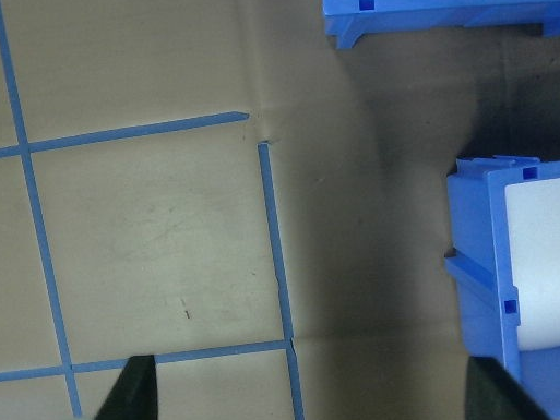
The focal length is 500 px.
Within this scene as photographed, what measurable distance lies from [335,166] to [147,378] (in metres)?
0.392

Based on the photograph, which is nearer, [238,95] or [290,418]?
[238,95]

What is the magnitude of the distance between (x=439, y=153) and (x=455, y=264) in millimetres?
108

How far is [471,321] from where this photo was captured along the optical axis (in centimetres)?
48.2

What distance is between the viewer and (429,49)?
0.486 metres

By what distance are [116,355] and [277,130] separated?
11.59 inches

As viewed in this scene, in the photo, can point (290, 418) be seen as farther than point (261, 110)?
Yes

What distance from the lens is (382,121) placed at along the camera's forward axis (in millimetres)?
496

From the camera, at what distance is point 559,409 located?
41.1 cm

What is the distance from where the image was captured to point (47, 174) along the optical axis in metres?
0.512

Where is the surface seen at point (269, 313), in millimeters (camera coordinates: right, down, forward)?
(-11, 108, 526)

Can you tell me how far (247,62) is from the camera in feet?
1.614

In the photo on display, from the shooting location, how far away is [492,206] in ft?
1.231

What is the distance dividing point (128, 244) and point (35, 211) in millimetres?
104

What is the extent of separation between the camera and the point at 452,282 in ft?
1.693

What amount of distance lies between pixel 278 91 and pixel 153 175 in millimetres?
152

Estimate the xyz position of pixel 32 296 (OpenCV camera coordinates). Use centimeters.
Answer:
(-26.5, 9.2, 53.1)

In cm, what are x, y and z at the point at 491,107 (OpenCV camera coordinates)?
(20.3, -9.8, 49.2)

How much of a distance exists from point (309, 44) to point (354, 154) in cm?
11.5

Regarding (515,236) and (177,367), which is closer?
(515,236)

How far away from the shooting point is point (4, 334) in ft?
1.763
